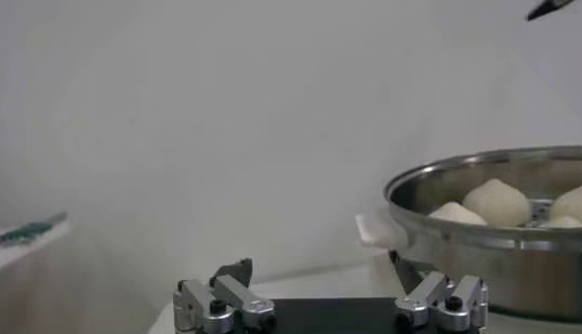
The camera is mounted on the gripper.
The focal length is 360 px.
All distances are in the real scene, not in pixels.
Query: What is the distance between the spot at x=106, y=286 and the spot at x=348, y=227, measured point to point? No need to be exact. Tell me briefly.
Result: Around 508 mm, point to point.
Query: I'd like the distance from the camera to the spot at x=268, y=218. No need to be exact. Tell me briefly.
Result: That's 691 mm.
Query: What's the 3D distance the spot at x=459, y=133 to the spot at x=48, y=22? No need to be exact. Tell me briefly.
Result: Just about 756 mm.
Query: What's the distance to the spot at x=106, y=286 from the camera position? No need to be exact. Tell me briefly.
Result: Roughly 728 mm.
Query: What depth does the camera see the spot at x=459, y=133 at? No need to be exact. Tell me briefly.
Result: Its depth is about 650 mm.
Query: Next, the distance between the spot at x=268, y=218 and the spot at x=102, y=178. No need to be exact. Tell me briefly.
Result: The distance is about 325 mm.
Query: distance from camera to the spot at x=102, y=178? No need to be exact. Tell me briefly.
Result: It's 687 mm away.
